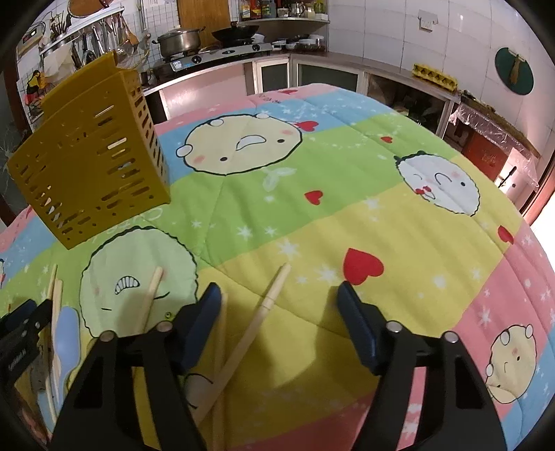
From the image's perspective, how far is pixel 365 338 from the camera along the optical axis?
7.2 centimetres

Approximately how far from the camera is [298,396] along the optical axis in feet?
0.279

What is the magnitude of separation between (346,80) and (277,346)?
53.55 inches

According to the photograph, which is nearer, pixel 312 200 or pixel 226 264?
pixel 226 264

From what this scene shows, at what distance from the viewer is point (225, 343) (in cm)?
10.6

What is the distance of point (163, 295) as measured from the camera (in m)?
0.124

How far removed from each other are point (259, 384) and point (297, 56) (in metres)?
1.565

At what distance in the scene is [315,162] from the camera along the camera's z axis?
0.191 metres

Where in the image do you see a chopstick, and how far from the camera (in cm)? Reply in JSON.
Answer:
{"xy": [257, 323], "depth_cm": 11.2}

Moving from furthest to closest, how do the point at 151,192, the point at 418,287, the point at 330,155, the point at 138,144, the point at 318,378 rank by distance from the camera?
1. the point at 330,155
2. the point at 151,192
3. the point at 138,144
4. the point at 418,287
5. the point at 318,378

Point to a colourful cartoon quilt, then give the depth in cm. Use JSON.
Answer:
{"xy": [347, 194], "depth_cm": 16.3}

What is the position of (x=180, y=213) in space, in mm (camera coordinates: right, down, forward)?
(-84, -13, 171)

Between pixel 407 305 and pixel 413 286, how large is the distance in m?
0.014

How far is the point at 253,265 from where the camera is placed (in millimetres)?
136

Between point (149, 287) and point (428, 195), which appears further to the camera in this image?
point (428, 195)

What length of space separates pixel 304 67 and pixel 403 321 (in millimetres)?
1516

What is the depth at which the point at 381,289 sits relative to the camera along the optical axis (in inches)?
4.57

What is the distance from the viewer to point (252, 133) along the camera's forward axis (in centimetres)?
23.7

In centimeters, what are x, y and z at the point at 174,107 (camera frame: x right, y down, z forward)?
(-52.8, -61.2, 86.9)
